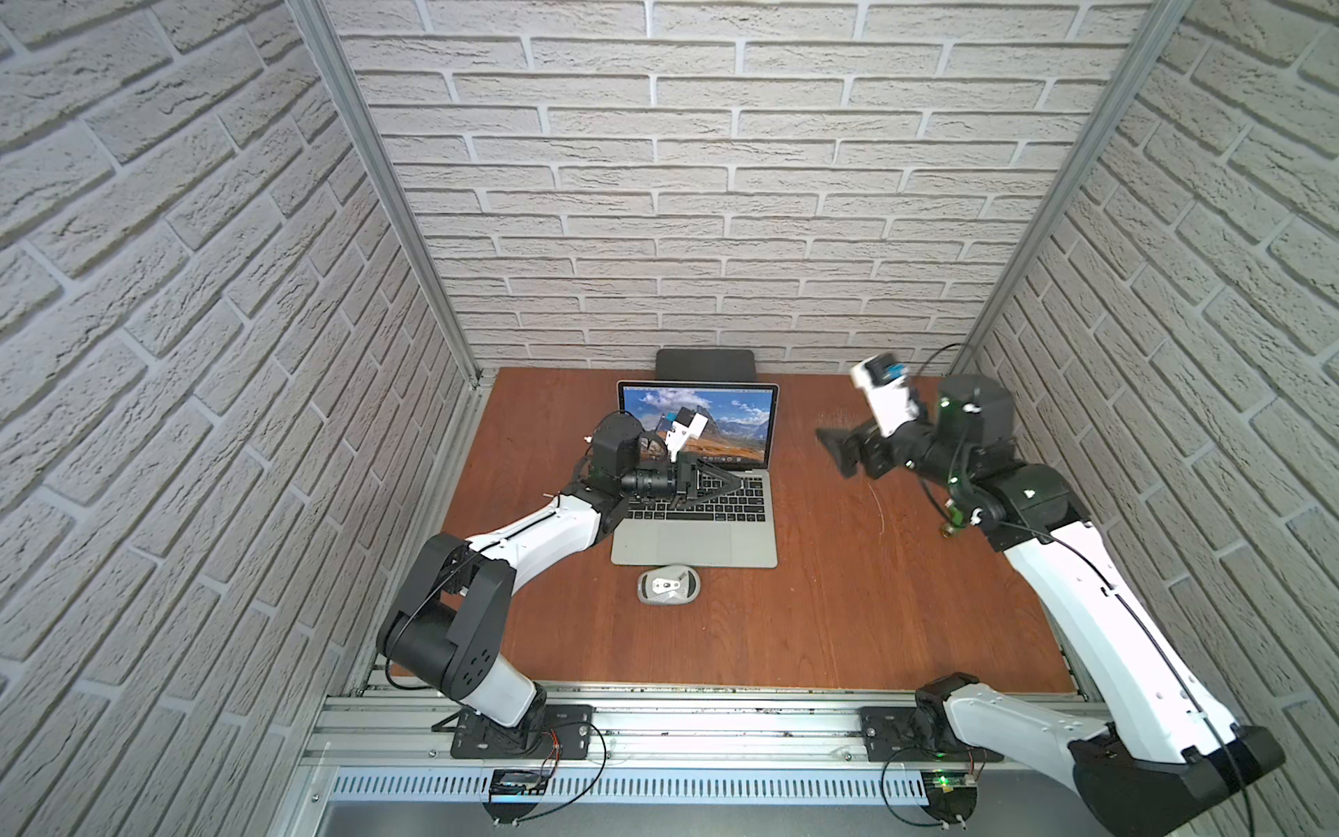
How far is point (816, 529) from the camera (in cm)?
97.7
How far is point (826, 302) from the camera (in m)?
1.113
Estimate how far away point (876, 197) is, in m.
0.930
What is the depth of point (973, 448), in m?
0.494
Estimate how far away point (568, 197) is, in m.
0.931
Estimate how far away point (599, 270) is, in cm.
105.2
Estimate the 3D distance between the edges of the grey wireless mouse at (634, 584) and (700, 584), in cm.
11.2
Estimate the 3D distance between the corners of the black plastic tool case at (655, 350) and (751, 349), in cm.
22.8
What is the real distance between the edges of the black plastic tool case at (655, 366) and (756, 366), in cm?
23.7
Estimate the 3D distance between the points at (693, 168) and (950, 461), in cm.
66.0
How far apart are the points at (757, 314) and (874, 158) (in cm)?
37.8
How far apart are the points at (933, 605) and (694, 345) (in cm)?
72.8
